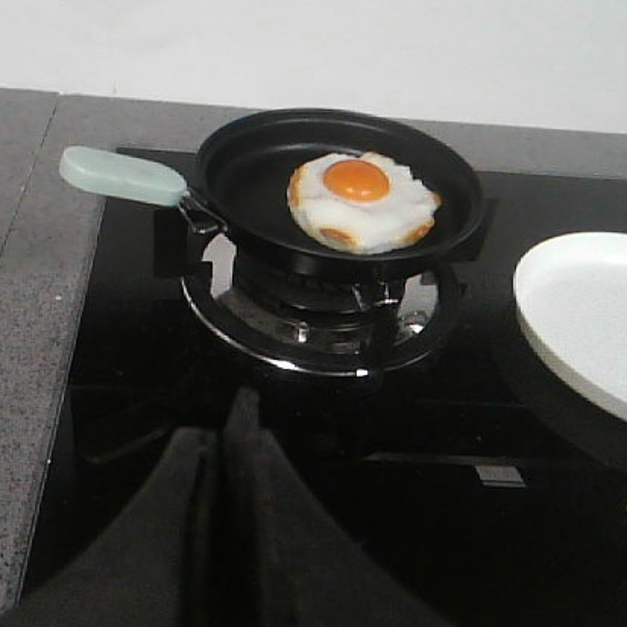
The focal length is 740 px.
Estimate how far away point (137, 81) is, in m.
0.679
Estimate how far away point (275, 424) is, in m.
0.389
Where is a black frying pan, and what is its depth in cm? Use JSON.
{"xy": [248, 160], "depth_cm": 47.2}
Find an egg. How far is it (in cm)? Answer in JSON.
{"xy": [362, 205], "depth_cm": 43.0}
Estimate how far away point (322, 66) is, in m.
0.674
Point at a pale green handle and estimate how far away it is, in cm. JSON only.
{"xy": [102, 172], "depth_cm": 35.8}
